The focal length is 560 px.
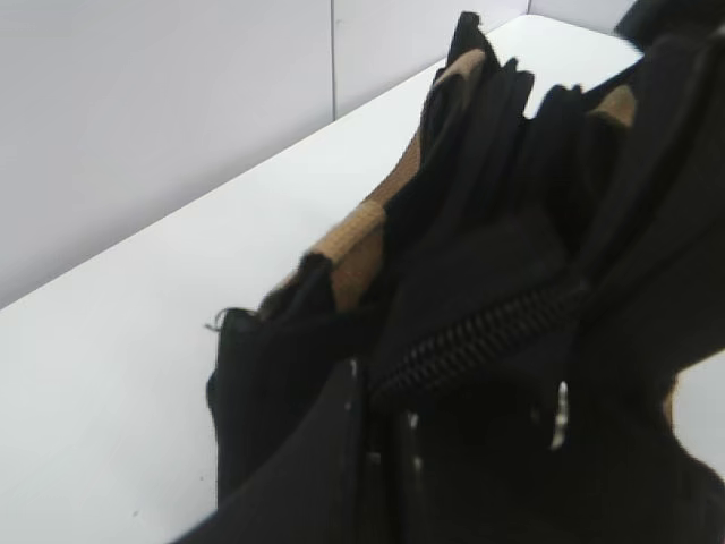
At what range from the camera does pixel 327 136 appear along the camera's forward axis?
53.4cm

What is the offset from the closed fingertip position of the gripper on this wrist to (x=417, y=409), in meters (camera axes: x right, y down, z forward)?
(0.007, -0.005, -0.026)

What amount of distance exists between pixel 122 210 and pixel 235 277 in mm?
111

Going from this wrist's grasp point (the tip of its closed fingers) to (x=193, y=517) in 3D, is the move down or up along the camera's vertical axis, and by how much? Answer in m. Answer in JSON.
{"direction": "down", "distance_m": 0.097}

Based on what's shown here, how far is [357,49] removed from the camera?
55.2 centimetres

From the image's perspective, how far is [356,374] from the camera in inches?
4.24

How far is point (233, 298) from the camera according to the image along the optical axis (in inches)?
15.00

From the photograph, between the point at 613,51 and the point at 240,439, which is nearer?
the point at 240,439

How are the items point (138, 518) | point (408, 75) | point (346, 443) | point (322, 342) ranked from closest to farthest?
point (346, 443) → point (322, 342) → point (138, 518) → point (408, 75)

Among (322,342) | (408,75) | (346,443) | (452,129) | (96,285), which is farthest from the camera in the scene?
(408,75)

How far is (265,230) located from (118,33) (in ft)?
0.541

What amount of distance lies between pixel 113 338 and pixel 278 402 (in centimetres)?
26.0

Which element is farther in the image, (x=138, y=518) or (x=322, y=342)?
(x=138, y=518)

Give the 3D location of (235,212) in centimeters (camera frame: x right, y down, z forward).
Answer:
(-10.3, -3.3, 44.9)

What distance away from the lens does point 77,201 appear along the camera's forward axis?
39.8cm

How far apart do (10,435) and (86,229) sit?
16.0 centimetres

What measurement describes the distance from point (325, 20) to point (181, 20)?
15.0 centimetres

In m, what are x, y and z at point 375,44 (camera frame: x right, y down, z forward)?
(0.013, -0.213, 0.571)

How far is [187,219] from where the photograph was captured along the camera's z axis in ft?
1.454

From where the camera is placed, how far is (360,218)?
15.9cm

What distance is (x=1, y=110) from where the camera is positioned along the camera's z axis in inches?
13.06

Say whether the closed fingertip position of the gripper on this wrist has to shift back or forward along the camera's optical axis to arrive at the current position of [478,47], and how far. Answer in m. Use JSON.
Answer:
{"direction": "forward", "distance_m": 0.125}

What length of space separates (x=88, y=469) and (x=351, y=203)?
26.3cm

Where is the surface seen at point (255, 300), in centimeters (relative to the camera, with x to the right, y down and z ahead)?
(-7.3, 3.2, 37.9)

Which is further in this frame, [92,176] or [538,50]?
[538,50]

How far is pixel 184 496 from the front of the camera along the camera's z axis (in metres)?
0.281

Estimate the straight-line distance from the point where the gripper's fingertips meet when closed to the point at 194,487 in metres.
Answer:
0.205
